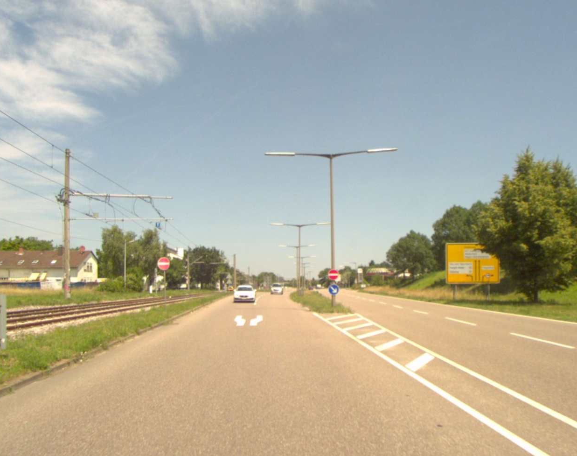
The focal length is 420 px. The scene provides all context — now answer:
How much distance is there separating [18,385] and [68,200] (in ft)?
83.9

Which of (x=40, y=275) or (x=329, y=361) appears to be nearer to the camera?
(x=329, y=361)

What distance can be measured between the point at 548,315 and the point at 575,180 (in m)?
12.5

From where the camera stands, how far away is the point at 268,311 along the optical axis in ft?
82.5

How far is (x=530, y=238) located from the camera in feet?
88.2

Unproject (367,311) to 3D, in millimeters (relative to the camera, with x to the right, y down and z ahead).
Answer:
(4781, 5116, 25351)

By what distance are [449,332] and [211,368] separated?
8836 millimetres

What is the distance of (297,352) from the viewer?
33.8 ft

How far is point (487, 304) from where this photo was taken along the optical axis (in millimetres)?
28557

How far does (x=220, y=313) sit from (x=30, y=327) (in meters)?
12.0

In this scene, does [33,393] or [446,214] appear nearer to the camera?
[33,393]

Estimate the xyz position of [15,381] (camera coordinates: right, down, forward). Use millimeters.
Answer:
(-4509, 2521, 6615)

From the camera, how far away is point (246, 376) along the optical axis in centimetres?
744

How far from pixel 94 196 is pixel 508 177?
2803cm

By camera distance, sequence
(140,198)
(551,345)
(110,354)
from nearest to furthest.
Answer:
1. (110,354)
2. (551,345)
3. (140,198)

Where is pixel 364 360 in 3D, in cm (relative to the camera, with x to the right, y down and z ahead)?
(167, 294, 910)

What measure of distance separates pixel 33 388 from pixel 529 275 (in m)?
28.1

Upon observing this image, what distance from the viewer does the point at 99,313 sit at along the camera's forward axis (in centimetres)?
2109

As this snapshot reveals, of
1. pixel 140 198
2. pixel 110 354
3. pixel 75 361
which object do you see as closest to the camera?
pixel 75 361

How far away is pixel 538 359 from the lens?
893 centimetres

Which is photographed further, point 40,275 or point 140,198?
point 40,275

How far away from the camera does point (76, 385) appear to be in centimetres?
696

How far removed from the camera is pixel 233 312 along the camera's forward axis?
78.8 feet
